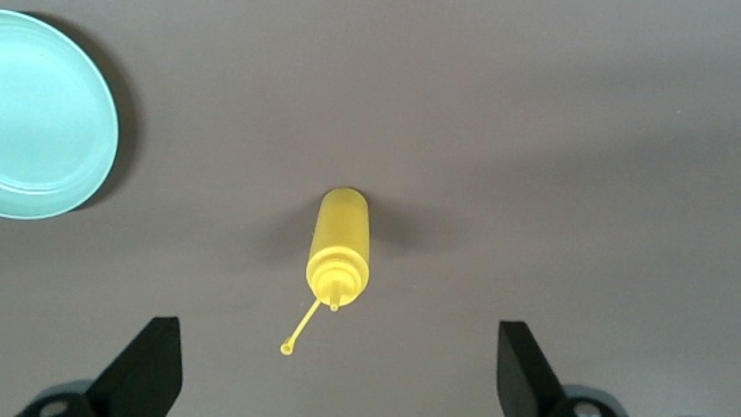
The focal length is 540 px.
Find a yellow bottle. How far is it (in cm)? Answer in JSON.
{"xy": [339, 244], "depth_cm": 41.4}
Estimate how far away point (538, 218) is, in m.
0.549
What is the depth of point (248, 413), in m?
0.612
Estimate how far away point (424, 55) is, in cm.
50.3
